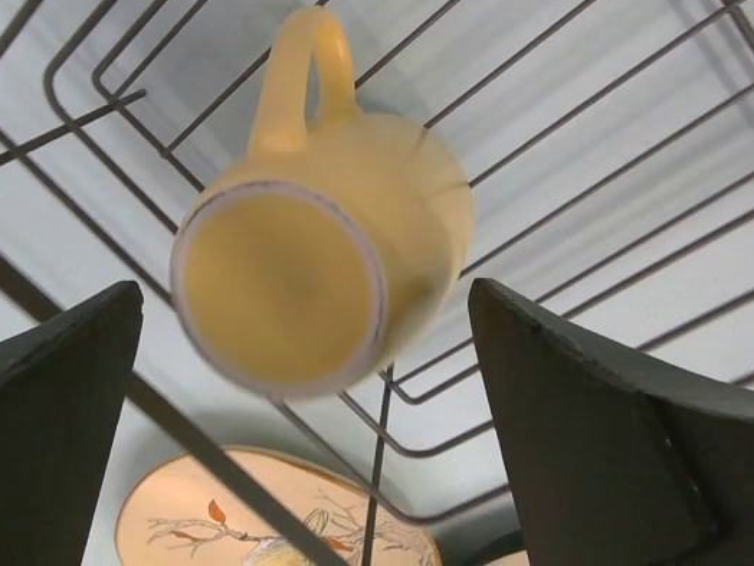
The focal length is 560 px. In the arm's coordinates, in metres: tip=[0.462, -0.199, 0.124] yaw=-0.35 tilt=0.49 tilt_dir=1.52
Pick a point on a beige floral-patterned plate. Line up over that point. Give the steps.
Beige floral-patterned plate: pixel (180, 516)
Spot straight below the gripper: (304, 291)
Offset right in the image ≈ -0.100 m
Offset up in the image ≈ -0.237 m
Image right, in the arm's axes = (cos(yaw), sin(yaw)) = (cos(-0.35), sin(-0.35)) = (0.939, -0.343)
Image up, in the arm's axes = (-sin(yaw), cos(yaw)) = (0.343, 0.939)
Move = offset right × image right + offset up × image up = -0.100 × (0.939, -0.343) + (-0.237) × (0.343, 0.939) = (-0.175, -0.188) m
Target = tip + move = (0.462, -0.199) + (-0.175, -0.188) = (0.287, -0.387) m
Length of the move = √((-0.175)² + (-0.188)²) = 0.257 m
Lined up before the move (within 0.02 m)? 0.257 ≥ 0.02, so no
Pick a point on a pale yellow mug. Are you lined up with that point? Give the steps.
Pale yellow mug: pixel (317, 255)
Spot straight below the gripper: (304, 291)
Offset right in the image ≈ 0.006 m
Offset up in the image ≈ 0.019 m
Image right, in the arm's axes = (cos(yaw), sin(yaw)) = (cos(-0.35), sin(-0.35)) = (0.939, -0.343)
Image up, in the arm's axes = (-sin(yaw), cos(yaw)) = (0.343, 0.939)
Move = offset right × image right + offset up × image up = 0.006 × (0.939, -0.343) + 0.019 × (0.343, 0.939) = (0.012, 0.016) m
Target = tip + move = (0.462, -0.199) + (0.012, 0.016) = (0.474, -0.183) m
Length of the move = √(0.012² + 0.016²) = 0.02000 m
Lined up (within 0.02 m)? 0.02000 ≥ 0.02, so no
